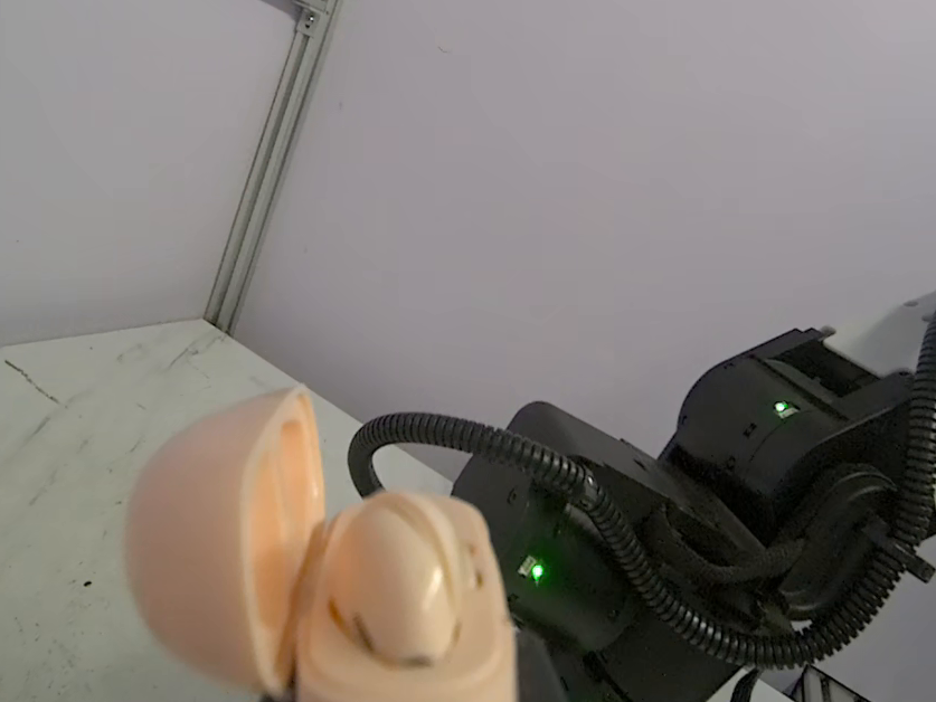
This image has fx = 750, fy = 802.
- required jaw opening for the lid at column 229, row 487: 2 cm
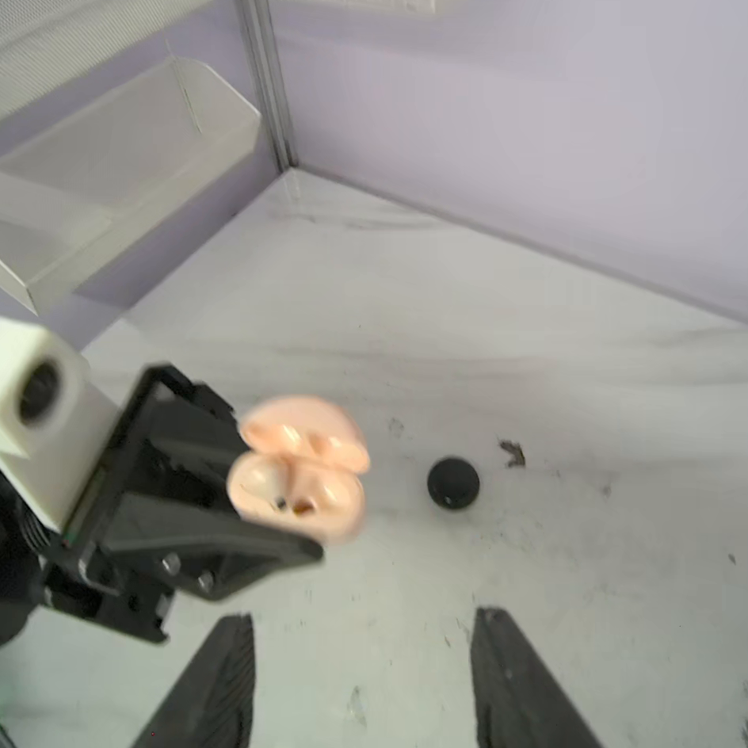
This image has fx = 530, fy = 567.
- required jaw opening for the pale pink charging case at column 295, row 486: 4 cm
